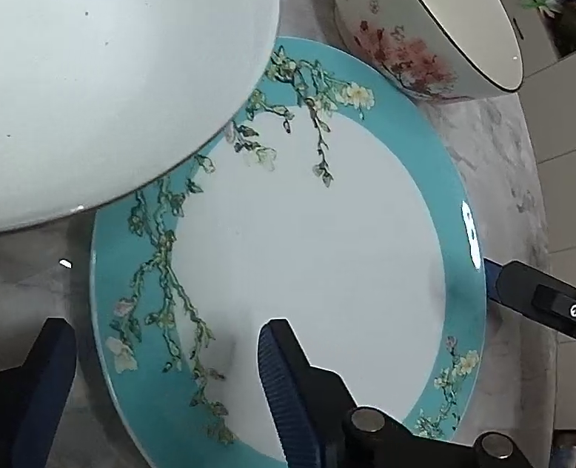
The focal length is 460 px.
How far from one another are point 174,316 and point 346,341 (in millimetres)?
85

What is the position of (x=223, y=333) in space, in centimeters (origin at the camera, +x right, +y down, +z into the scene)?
(-2.2, 3.6, 16.4)

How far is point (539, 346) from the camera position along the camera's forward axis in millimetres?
331

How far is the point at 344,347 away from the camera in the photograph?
200 millimetres

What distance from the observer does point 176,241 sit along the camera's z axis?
0.510 ft

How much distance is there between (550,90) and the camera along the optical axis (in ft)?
6.94

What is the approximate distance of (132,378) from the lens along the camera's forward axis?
0.424ft

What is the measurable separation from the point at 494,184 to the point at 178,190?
0.25 m

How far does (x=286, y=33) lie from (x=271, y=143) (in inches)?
2.71

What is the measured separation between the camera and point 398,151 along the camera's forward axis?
0.23m

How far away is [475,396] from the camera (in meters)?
0.26

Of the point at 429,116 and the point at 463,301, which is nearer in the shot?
the point at 463,301

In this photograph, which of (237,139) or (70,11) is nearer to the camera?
(70,11)

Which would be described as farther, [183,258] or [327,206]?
[327,206]

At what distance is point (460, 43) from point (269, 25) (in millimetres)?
171

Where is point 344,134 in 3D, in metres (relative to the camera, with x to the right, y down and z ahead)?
(0.028, -0.046, 0.216)

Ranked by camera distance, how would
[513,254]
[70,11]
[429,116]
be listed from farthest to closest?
[513,254] → [429,116] → [70,11]

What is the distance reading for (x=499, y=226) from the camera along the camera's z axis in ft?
1.02

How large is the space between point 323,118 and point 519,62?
128mm

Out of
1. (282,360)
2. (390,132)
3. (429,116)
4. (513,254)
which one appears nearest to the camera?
(282,360)

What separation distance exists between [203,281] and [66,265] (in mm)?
49

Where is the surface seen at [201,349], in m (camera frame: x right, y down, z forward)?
(-0.029, 0.040, 0.154)

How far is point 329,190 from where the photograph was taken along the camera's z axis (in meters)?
0.21
